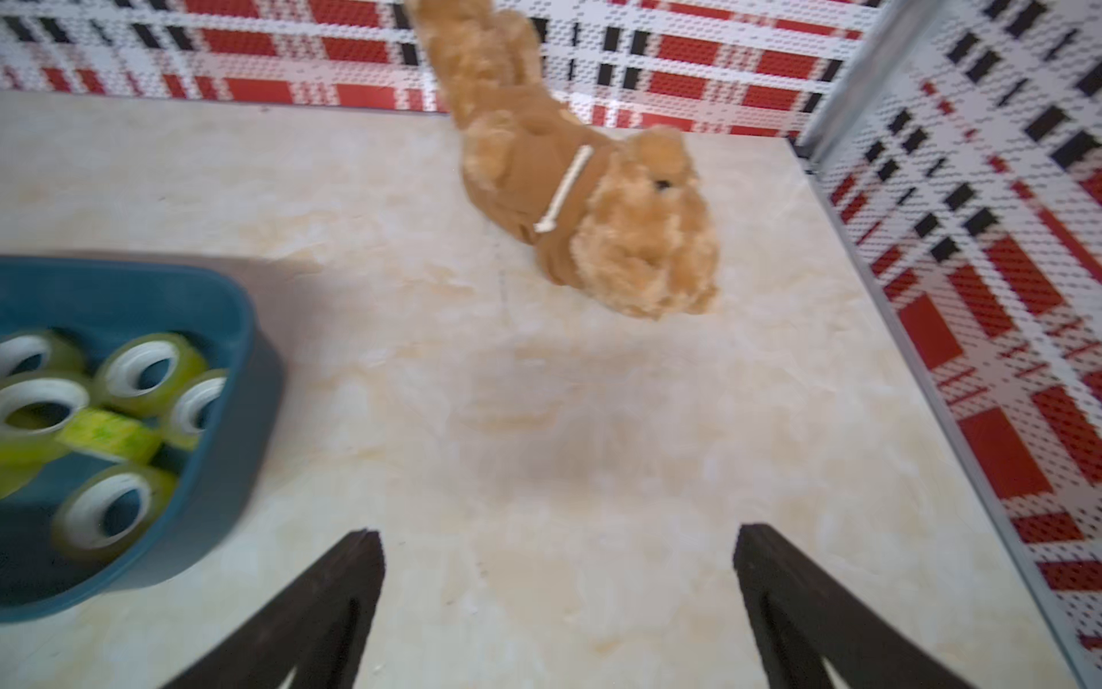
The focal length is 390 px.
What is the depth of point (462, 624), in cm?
22.1
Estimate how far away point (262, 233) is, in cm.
34.1
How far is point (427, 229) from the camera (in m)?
0.367
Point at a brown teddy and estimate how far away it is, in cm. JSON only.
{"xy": [602, 202], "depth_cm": 25.5}
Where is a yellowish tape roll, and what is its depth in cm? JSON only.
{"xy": [181, 422], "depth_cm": 24.1}
